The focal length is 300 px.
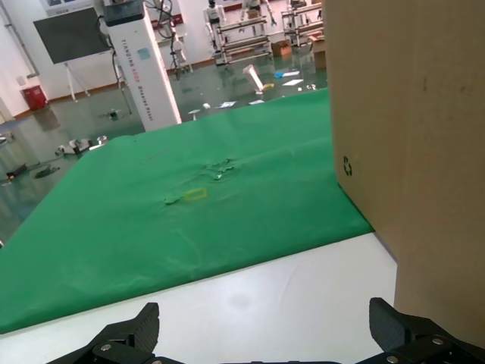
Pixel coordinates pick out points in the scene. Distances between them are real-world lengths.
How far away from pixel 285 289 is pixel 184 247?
13.5 centimetres

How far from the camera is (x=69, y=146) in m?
3.393

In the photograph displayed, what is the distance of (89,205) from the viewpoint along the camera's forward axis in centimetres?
50.4

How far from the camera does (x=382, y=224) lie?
291mm

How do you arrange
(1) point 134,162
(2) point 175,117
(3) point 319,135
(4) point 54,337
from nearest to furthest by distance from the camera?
1. (4) point 54,337
2. (3) point 319,135
3. (1) point 134,162
4. (2) point 175,117

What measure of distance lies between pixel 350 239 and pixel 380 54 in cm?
19.1

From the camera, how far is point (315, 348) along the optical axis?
0.225 metres

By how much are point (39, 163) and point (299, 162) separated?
3658 mm

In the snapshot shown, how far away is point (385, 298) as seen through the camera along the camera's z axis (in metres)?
0.251

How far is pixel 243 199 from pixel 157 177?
0.668 ft

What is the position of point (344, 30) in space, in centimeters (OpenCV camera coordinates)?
(8.9, -12.9, 25.3)

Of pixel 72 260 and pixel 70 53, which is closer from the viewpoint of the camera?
pixel 72 260

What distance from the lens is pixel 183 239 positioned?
14.57 inches

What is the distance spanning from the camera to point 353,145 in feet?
1.005

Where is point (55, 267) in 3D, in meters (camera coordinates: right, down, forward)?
(-0.232, 0.109, 0.369)

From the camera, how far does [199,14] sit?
18.210 ft

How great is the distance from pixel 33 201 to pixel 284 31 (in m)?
5.195

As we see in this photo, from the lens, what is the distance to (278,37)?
586.4 cm

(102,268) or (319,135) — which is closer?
(102,268)

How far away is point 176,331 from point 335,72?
287mm

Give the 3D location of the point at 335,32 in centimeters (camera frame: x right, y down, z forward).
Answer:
(8.7, -13.5, 27.0)

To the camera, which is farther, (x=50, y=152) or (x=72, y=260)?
(x=50, y=152)

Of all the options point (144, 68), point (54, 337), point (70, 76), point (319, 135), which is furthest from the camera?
point (70, 76)
